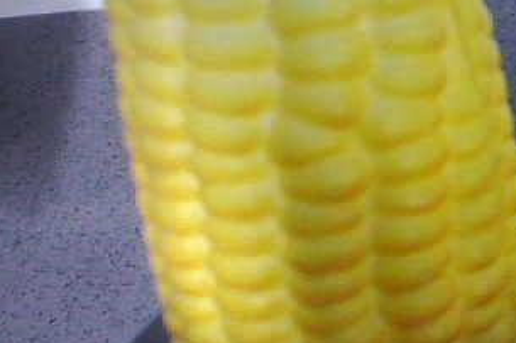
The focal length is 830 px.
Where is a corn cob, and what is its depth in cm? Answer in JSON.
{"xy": [312, 81], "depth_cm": 8.0}
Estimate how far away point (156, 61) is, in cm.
8.2
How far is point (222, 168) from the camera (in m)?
0.083
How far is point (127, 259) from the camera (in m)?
0.490
